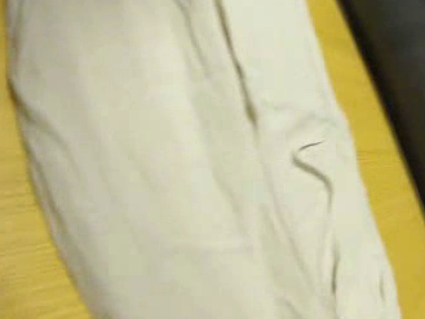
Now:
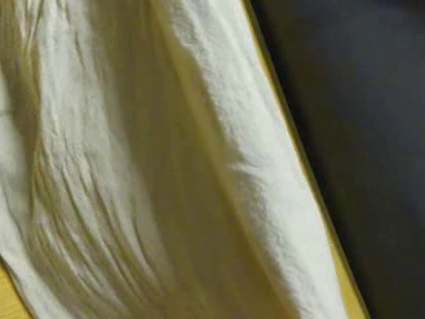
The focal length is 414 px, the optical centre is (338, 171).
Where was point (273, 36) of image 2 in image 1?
[371, 53]
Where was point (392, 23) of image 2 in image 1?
out of view
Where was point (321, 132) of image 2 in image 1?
[414, 131]
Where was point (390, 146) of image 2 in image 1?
out of view
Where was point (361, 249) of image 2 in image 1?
out of view
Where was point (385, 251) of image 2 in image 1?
out of view
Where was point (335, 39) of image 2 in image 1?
out of view
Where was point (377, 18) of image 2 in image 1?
out of view
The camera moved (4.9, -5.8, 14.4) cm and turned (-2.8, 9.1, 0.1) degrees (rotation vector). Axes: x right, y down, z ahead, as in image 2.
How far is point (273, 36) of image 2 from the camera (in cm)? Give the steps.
Match in image 1: (371, 53)
Lens distortion: too large to triangulate
Depth by eye ≈ 66.6 cm
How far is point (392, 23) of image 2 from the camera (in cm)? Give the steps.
Match in image 1: out of view, so can't triangulate
Depth by eye ≈ 56.7 cm
